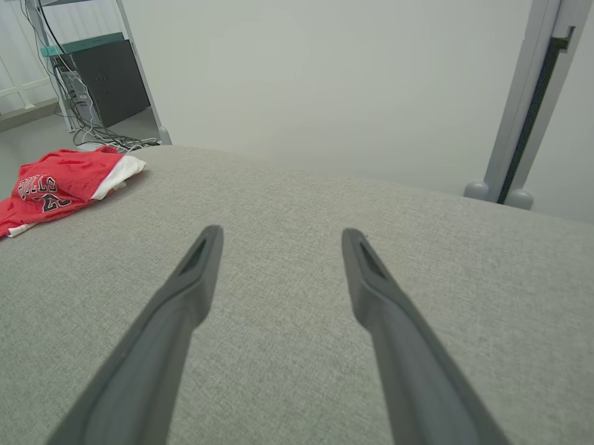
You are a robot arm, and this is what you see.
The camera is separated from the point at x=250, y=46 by 26.7 inches.
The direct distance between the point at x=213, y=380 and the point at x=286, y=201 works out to 8.0 inches.
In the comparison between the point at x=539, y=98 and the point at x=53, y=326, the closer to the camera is the point at x=53, y=326.
